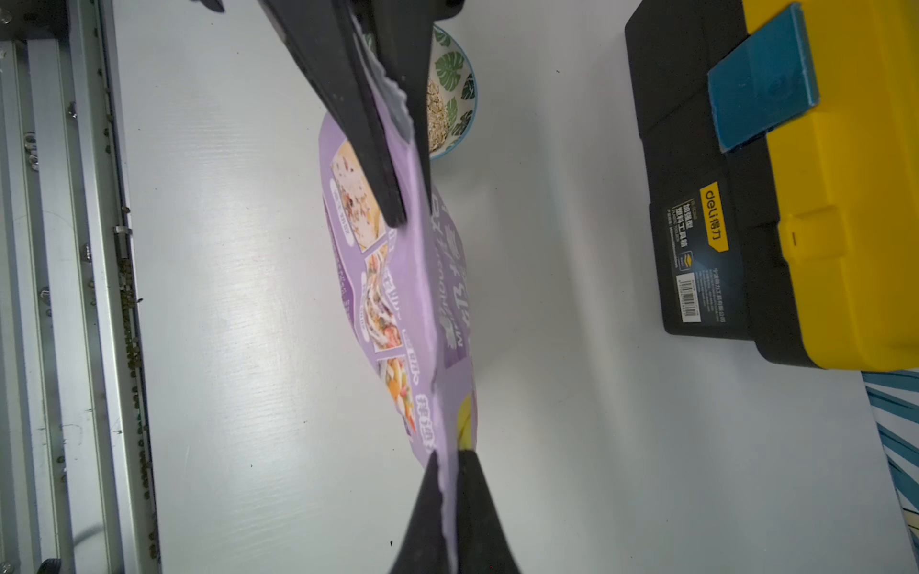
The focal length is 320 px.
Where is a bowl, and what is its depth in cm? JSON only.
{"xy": [451, 86], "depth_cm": 28.5}
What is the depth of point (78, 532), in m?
0.239
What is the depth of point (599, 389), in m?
0.316
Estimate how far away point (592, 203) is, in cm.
33.9
